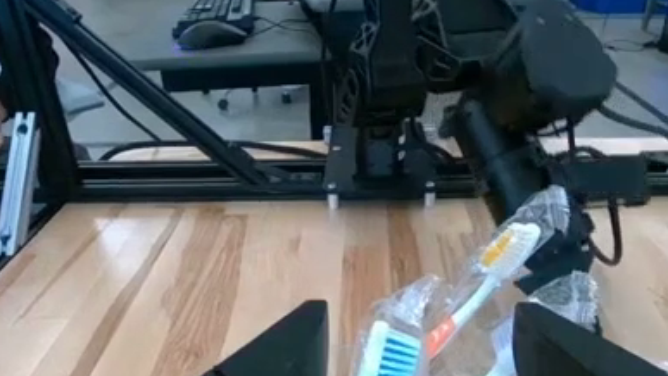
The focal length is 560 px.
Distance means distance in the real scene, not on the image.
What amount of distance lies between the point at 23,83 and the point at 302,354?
595mm

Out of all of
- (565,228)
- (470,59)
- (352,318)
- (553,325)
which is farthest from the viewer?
(352,318)

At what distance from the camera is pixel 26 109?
0.592 m

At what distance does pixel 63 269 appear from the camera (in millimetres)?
519

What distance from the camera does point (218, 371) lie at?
0.247ft

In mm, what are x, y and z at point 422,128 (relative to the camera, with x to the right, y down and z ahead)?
(99, -66, 628)

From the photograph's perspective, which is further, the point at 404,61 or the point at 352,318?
the point at 404,61

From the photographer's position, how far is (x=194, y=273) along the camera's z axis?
506 millimetres

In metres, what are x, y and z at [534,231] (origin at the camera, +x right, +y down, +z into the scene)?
(0.092, 0.020, 0.251)

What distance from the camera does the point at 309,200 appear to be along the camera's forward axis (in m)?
0.624

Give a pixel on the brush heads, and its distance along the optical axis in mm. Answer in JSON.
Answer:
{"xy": [394, 373], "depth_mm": 171}

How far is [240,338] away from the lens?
0.427 m

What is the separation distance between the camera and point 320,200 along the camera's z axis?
623mm

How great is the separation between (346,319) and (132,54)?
27.76 inches

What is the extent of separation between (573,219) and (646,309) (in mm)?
162

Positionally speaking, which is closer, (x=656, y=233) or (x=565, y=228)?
(x=565, y=228)

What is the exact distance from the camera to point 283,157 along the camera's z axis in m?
0.711

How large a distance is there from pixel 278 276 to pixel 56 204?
0.965 ft
